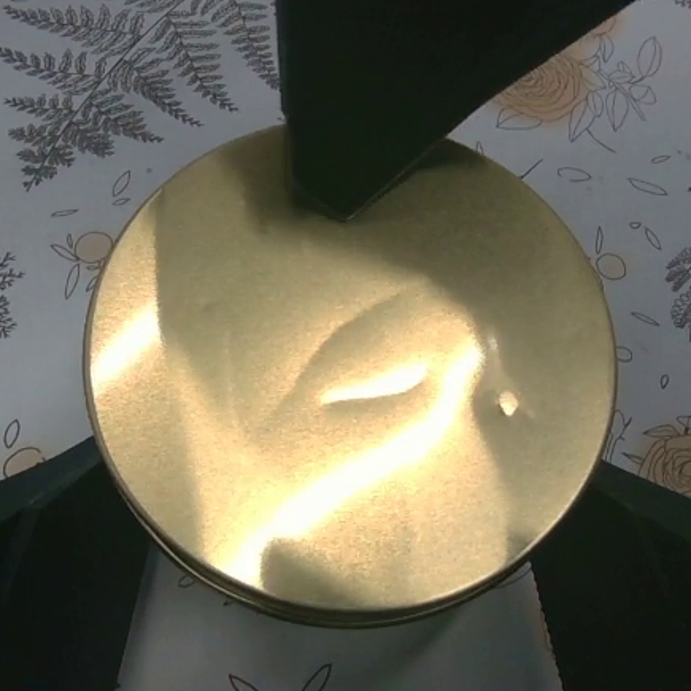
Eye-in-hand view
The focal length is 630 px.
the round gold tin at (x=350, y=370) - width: 77 millimetres.
